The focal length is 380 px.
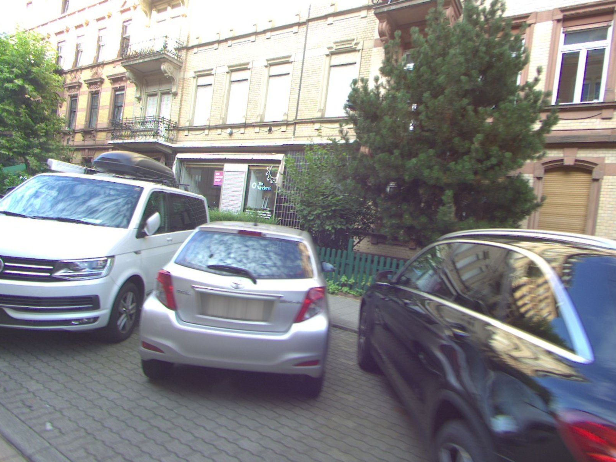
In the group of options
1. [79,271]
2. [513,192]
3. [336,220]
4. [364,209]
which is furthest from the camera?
[364,209]

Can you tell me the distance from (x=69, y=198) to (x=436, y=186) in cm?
641

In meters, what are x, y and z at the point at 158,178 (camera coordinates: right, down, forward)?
(-2.61, -0.89, 6.75)

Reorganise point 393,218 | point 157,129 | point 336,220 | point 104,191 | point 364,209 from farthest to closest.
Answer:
point 157,129, point 364,209, point 336,220, point 393,218, point 104,191

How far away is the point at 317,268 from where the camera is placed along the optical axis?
138 inches

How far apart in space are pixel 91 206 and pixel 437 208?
6635 millimetres

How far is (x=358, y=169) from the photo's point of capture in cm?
853

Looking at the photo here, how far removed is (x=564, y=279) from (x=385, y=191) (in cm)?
769

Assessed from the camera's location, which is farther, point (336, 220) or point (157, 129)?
point (157, 129)

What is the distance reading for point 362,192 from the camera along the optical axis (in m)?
8.48

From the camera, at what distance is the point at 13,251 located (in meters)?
3.75

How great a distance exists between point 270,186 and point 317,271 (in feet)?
43.7

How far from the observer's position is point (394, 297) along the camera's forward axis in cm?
359

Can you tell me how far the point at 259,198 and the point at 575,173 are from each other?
1089 cm

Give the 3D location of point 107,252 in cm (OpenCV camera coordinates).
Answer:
(-212, 22, 407)

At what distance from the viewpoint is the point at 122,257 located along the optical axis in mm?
4302

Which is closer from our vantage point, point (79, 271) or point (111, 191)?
point (79, 271)

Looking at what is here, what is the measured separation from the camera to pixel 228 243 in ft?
11.9

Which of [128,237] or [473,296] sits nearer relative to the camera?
[473,296]

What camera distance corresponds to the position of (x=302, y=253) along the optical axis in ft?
11.3

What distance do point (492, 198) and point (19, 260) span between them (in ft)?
26.0

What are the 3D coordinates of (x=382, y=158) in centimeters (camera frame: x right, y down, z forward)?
(152, -140, 766)

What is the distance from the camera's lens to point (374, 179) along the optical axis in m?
8.28
